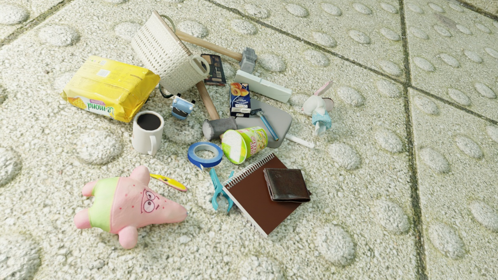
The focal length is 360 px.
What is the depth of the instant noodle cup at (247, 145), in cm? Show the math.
Opposite edges: (221, 142), (267, 142)
Real size ~ 13.2 cm
Apparent size = 267 - 221 = 46 px
Distance = focal length * real size / apparent size = 360 * 13.2 / 46 = 103.3 cm
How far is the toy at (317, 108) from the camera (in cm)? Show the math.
Opposite edges: (327, 82), (320, 136)
Real size ~ 18.3 cm
Apparent size = sqrt((327 - 320)**2 + (136 - 82)**2) = 54 px
Distance = focal length * real size / apparent size = 360 * 18.3 / 54 = 122.0 cm
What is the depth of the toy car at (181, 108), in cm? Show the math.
Opposite edges: (184, 99), (176, 118)
Real size ~ 5.7 cm
Apparent size = sqrt((184 - 176)**2 + (118 - 99)**2) = 21 px
Distance = focal length * real size / apparent size = 360 * 5.7 / 21 = 97.7 cm
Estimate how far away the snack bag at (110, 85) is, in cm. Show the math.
Opposite edges: (72, 76), (147, 99)
Real size ~ 20.7 cm
Apparent size = sqrt((147 - 72)**2 + (99 - 76)**2) = 78 px
Distance = focal length * real size / apparent size = 360 * 20.7 / 78 = 95.5 cm
